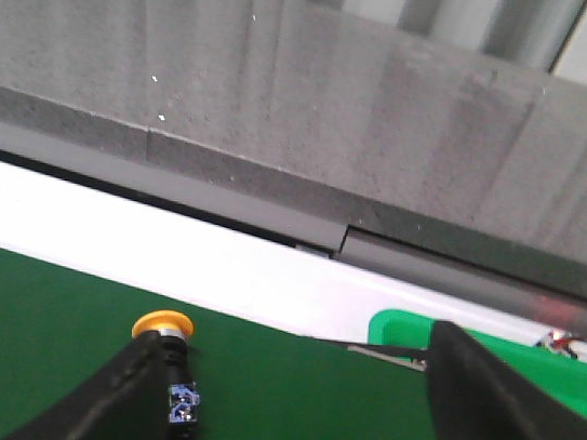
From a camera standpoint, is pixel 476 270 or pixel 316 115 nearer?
pixel 476 270

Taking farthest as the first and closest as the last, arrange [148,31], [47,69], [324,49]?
[324,49] > [148,31] > [47,69]

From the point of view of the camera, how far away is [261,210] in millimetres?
564

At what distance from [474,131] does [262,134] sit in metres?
0.308

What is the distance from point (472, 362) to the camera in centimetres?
9.2

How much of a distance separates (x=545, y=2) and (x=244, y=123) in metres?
0.659

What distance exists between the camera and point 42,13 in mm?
694

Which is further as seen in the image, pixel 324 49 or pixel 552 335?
pixel 324 49

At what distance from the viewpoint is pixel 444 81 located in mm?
836

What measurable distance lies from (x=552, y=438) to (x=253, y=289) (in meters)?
0.460

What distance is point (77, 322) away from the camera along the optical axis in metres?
0.365

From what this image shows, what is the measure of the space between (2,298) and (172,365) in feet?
0.431

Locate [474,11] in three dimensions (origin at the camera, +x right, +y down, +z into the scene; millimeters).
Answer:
(326, -377, 961)

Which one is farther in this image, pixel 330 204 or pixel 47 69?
pixel 47 69

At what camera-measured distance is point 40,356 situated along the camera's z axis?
339 millimetres

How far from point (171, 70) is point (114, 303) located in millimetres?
356

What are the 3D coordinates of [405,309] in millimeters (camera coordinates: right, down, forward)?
(116, 92, 544)

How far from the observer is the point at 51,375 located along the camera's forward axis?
33.1 centimetres

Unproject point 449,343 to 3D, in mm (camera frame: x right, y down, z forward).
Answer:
(30, 23, 100)

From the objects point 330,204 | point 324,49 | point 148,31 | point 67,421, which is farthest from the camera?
point 324,49

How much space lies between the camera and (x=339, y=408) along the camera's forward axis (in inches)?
14.07

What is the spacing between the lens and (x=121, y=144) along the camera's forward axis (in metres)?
0.543

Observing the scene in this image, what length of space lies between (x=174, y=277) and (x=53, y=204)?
158 mm
